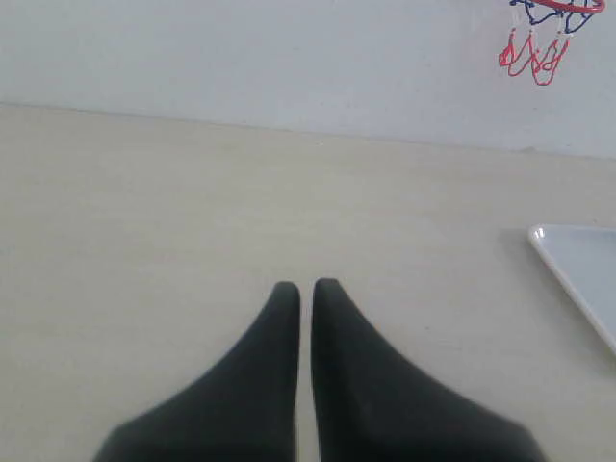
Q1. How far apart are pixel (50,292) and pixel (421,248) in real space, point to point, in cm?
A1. about 33.3 centimetres

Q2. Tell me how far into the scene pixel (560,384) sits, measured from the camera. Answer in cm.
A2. about 35.1 centimetres

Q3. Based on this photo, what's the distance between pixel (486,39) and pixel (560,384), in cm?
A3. about 44.3 centimetres

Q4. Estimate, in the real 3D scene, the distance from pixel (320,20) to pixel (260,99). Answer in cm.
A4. about 13.5 centimetres

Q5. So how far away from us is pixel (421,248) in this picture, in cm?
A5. about 47.5 centimetres

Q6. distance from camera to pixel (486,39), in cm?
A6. about 62.0 centimetres

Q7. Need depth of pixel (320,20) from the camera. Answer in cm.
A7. about 60.5 centimetres

